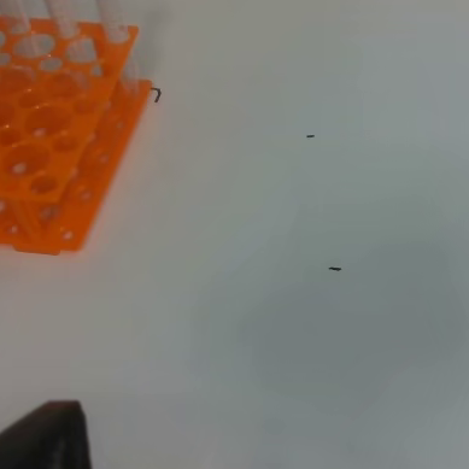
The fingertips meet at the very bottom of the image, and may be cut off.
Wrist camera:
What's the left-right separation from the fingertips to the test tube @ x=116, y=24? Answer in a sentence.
Measured sideways from the fingers, the position of the test tube @ x=116, y=24 is 15.2 centimetres to the left.
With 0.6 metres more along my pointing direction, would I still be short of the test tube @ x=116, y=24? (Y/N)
N
